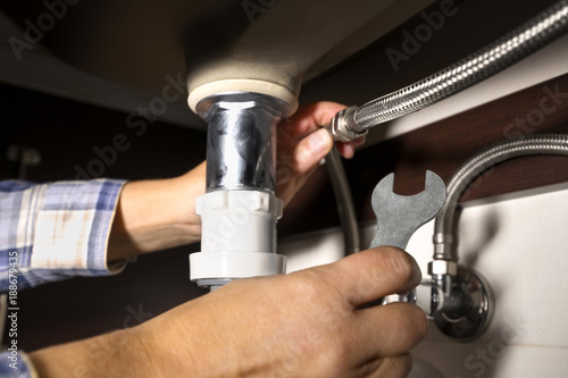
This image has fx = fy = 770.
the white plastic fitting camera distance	44.3 centimetres.
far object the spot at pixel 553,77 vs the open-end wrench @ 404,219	The spot at pixel 553,77.
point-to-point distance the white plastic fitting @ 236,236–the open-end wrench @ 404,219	9.6 centimetres.
